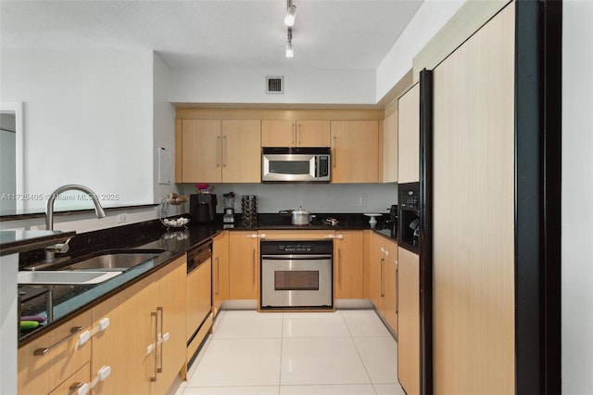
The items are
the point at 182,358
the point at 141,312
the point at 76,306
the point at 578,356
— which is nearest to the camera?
the point at 578,356

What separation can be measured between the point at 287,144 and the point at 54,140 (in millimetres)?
2175

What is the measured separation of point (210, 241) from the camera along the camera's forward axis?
267 centimetres

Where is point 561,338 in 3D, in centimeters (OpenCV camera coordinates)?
(73, 39, 85)

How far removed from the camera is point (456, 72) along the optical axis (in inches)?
47.8

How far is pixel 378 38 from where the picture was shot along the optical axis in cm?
261

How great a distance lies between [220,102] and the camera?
3264 mm

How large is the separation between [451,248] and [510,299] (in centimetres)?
35

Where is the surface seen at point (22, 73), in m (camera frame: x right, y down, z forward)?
(-2.43, -1.10, 2.74)

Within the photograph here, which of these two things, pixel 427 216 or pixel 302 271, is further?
pixel 302 271

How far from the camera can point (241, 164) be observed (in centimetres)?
343

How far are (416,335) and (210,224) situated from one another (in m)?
2.45

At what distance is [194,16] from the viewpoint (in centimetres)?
229

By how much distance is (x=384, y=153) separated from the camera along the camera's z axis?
3438mm

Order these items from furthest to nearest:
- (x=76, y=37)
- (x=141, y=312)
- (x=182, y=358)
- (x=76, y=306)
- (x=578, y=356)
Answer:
(x=76, y=37), (x=182, y=358), (x=141, y=312), (x=76, y=306), (x=578, y=356)

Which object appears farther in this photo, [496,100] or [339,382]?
[339,382]

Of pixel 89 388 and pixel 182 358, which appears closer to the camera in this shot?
pixel 89 388

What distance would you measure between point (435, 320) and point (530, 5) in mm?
1219

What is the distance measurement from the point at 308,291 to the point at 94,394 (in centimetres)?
229

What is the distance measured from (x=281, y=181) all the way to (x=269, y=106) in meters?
0.83

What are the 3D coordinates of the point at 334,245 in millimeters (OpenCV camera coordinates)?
(398, 494, 3201)

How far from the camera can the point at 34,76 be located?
2752mm

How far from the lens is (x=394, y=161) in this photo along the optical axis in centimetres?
312
